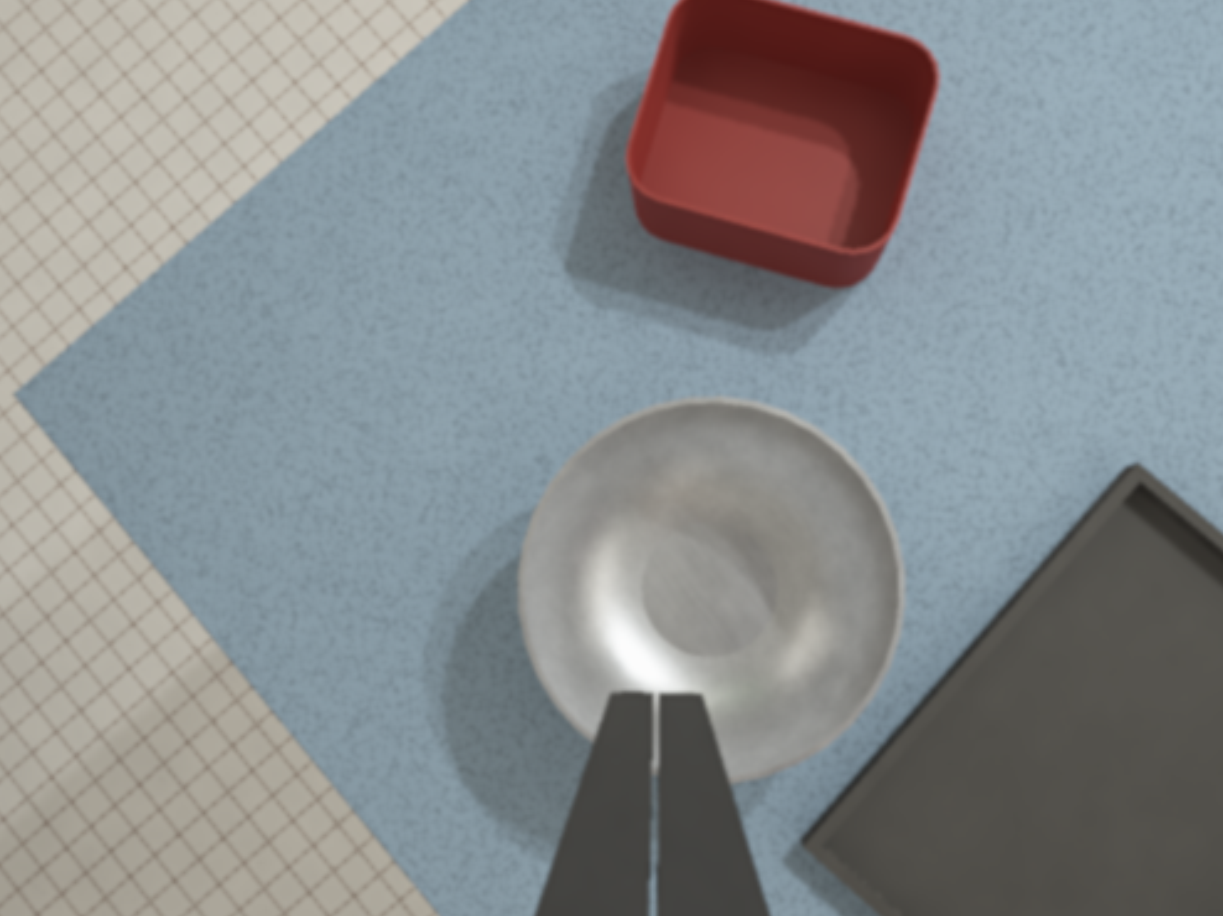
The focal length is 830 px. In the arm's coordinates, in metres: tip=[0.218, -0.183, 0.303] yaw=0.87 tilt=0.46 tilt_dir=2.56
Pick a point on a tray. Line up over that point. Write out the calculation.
Tray: pixel (1130, 793)
Going straight down, the gripper lands at: (692, 623)
Error right in the picture: about 0.249 m
Error up in the picture: about -0.091 m
Picture right, in the arm's axes = (cos(yaw), sin(yaw)) = (cos(0.87), sin(0.87)) = (0.645, 0.764)
Picture up, in the arm's axes = (-sin(yaw), cos(yaw)) = (-0.764, 0.645)
Move = error right * picture right + error up * picture up = 0.249 * (0.645, 0.764) + (-0.091) * (-0.764, 0.645) = (0.230, 0.132) m
Goal = tip + move = (0.218, -0.183) + (0.230, 0.132) = (0.448, -0.051) m
Length of the move = sqrt(0.230^2 + 0.132^2) = 0.265 m
Lined up to begin with (within 0.02 m)? 0.265 >= 0.02, so no
